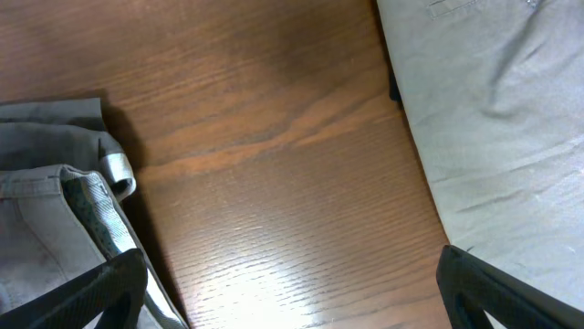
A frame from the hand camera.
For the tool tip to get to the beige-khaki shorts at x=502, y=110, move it 16.4 centimetres to the right, 1.4 centimetres up and 15.3 centimetres forward.
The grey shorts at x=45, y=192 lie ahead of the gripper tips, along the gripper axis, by 12.0 centimetres.
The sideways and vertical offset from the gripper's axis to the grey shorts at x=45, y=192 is 18.6 centimetres to the left and 4.1 centimetres down.
